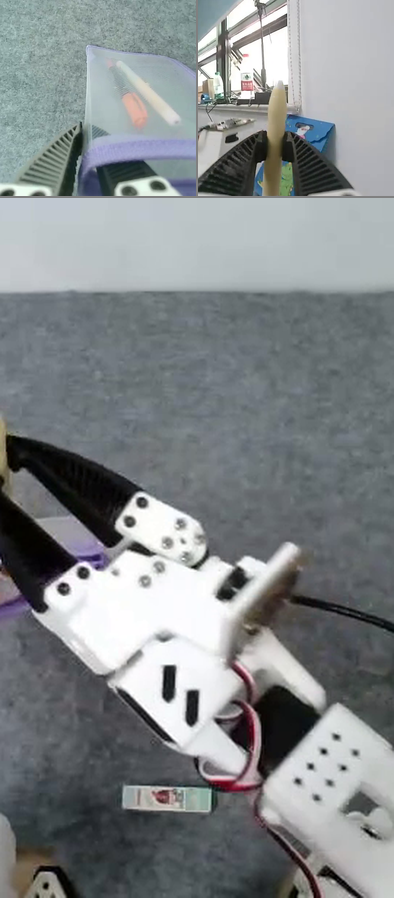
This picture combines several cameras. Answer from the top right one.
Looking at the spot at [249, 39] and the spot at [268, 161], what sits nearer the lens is the spot at [268, 161].
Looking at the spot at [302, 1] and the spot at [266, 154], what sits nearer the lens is the spot at [266, 154].
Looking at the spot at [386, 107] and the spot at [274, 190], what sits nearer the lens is the spot at [274, 190].
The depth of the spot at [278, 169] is 12.7 cm.
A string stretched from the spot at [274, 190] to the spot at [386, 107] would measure 39.2 cm.
